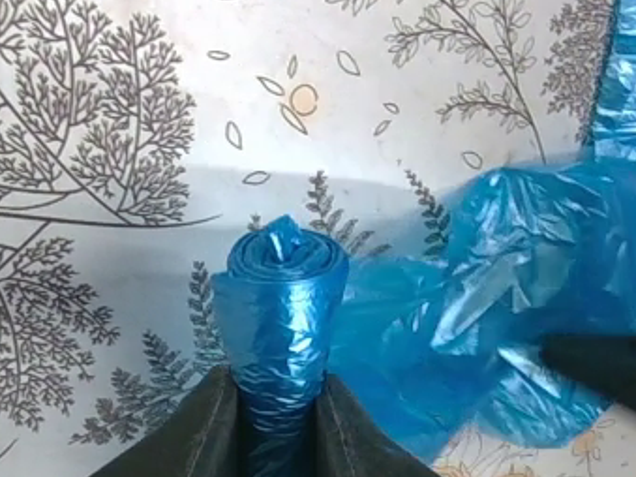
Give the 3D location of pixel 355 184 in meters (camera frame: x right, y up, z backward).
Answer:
(0.010, 0.014, -0.194)

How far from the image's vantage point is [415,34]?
18.8cm

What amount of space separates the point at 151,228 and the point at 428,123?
79mm

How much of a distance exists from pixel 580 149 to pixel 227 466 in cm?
17.6

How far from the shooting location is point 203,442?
99 millimetres

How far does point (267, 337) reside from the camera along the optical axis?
0.123 meters

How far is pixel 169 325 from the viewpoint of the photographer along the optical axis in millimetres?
179

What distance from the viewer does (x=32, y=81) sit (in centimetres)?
14.5

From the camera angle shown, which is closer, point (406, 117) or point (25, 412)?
point (25, 412)

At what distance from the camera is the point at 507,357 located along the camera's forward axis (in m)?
0.230

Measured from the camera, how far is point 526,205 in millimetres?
220

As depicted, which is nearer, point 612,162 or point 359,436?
point 359,436

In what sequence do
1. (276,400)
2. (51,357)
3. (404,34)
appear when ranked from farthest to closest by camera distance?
1. (404,34)
2. (51,357)
3. (276,400)

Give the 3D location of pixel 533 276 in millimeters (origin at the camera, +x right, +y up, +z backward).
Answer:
(65, -12, -226)

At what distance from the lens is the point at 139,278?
171mm

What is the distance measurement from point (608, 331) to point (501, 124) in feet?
0.261

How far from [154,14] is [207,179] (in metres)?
0.038
